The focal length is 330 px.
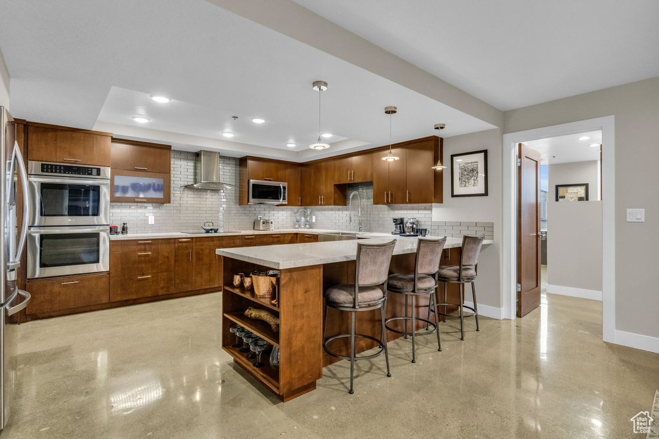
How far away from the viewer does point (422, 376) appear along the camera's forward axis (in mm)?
2492

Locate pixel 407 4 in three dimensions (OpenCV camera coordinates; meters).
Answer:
(0.46, -1.27, 1.96)

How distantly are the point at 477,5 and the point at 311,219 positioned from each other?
547 centimetres

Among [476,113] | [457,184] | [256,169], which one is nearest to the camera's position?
[476,113]

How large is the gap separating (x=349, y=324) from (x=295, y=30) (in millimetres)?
2199

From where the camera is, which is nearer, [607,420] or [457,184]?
[607,420]

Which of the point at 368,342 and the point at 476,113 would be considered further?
the point at 476,113

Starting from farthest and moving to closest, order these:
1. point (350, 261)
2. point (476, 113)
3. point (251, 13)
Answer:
1. point (476, 113)
2. point (350, 261)
3. point (251, 13)

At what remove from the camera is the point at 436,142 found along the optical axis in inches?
174

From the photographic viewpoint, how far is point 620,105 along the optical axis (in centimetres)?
313

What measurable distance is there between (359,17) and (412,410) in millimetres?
2484

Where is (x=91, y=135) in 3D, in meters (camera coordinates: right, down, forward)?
(-2.96, -1.05, 4.12)

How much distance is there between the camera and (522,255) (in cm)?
396

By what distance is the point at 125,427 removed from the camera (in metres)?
1.90

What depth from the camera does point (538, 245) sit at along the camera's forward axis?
14.6 feet

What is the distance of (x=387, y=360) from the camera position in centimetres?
246

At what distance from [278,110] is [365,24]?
1.37 m

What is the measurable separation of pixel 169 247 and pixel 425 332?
3.66 m

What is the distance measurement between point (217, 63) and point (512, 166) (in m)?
3.34

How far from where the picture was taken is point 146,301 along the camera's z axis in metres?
4.59

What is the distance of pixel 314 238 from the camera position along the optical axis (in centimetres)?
605

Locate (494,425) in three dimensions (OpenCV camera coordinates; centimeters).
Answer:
(95, 119, 191)

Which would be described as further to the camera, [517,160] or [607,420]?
[517,160]
